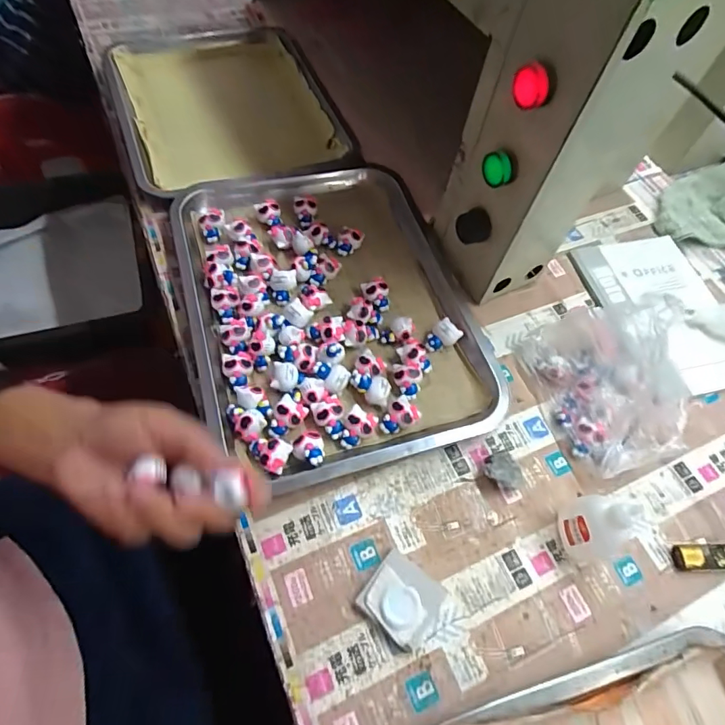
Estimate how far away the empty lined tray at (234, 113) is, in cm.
66.3
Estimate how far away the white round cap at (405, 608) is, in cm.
33.3
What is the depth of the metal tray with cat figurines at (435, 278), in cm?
47.6
